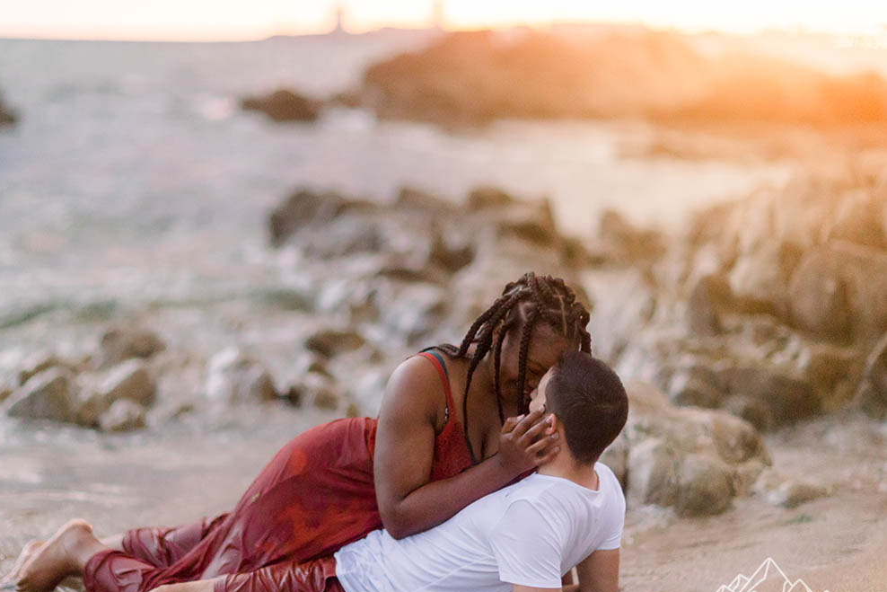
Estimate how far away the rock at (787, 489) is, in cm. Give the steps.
Edges: (757, 477), (827, 495)
Physical size ≈ 34.6 cm
Size in the image = √((827 − 757)² + (495 − 477)²) = 72 px
Focal length ≈ 960 px
Depth = focal length × physical size / size in the image = 960 × 34.6 / 72 = 461.3 cm
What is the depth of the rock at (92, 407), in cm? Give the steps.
Edges: (97, 393), (79, 425)
Physical size ≈ 27.3 cm
Size in the image = √((97 − 79)² + (425 − 393)²) = 37 px
Depth = focal length × physical size / size in the image = 960 × 27.3 / 37 = 708.3 cm
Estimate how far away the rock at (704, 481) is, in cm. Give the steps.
Edges: (704, 454), (704, 516)
Physical size ≈ 29.8 cm
Size in the image = 516 − 454 = 62 px
Depth = focal length × physical size / size in the image = 960 × 29.8 / 62 = 461.4 cm
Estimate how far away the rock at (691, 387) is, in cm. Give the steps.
Edges: (666, 389), (723, 389)
Physical size ≈ 36.5 cm
Size in the image = 723 − 666 = 57 px
Depth = focal length × physical size / size in the image = 960 × 36.5 / 57 = 614.7 cm
